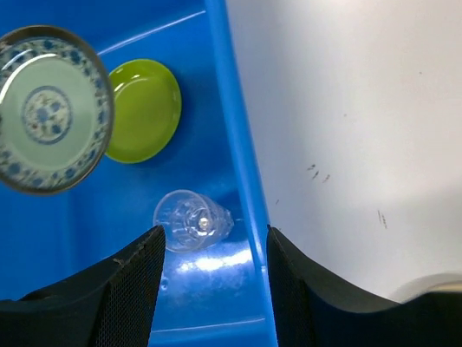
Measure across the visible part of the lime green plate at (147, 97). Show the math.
True size ≈ 14.7 cm
Opposite edges: (142, 160), (147, 59)
Size in pixels = sqrt((147 - 142)^2 + (160 - 59)^2) = 101 px
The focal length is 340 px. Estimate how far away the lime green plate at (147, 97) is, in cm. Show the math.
Distance from the camera = focal length * true size / size in pixels = 340 * 14.7 / 101 = 49.5 cm
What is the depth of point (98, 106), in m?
0.30
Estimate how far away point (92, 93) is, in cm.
30.3
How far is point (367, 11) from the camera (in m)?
0.41
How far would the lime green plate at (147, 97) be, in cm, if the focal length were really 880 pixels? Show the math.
Distance from the camera = focal length * true size / size in pixels = 880 * 14.7 / 101 = 128.1 cm
